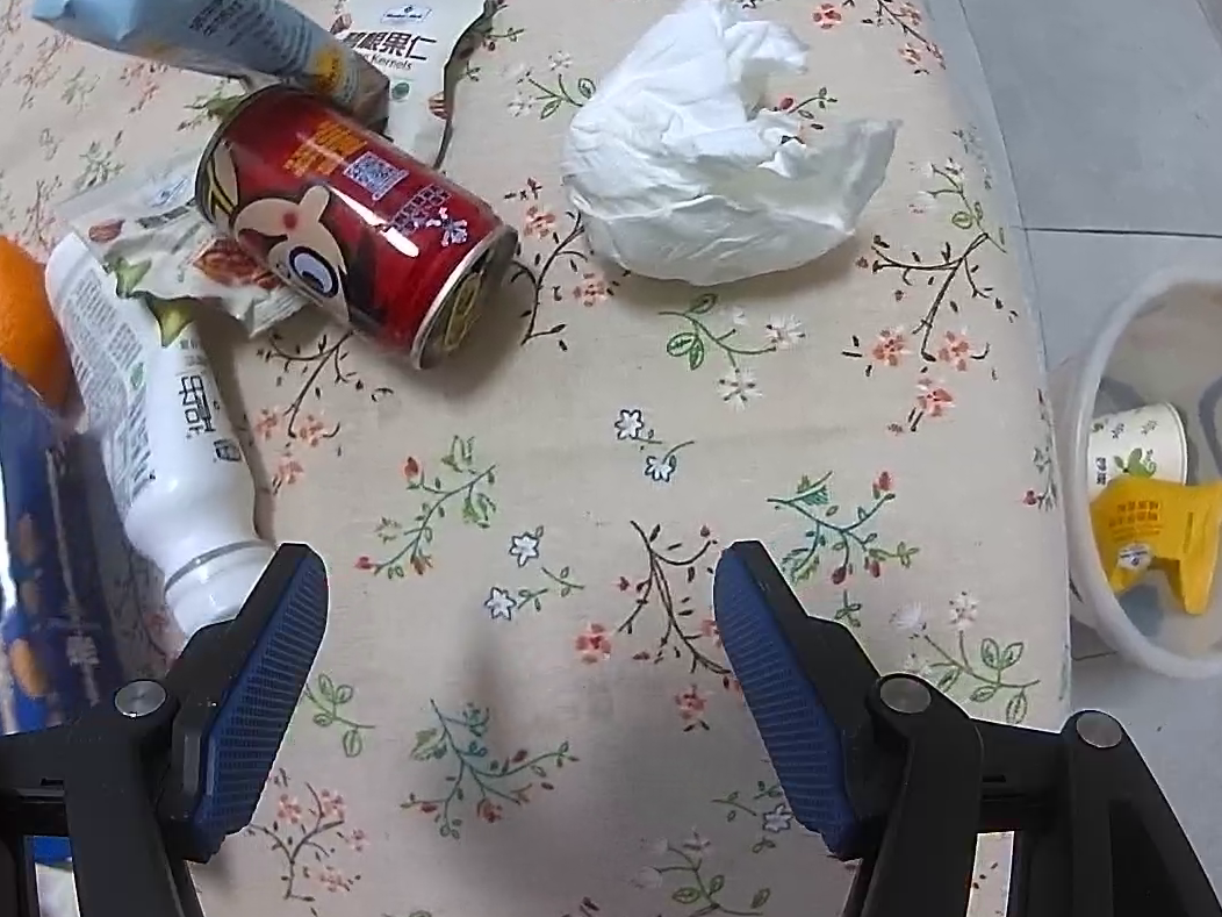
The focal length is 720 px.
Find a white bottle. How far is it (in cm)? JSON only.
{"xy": [179, 474], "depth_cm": 19.7}
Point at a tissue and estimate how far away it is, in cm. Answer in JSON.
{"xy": [689, 180], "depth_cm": 16.3}
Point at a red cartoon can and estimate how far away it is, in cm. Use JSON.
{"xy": [392, 249], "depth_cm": 17.4}
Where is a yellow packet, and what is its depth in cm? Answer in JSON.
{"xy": [1134, 506], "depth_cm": 28.1}
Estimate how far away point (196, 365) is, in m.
0.217
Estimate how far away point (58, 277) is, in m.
0.230
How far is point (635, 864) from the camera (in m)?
0.169
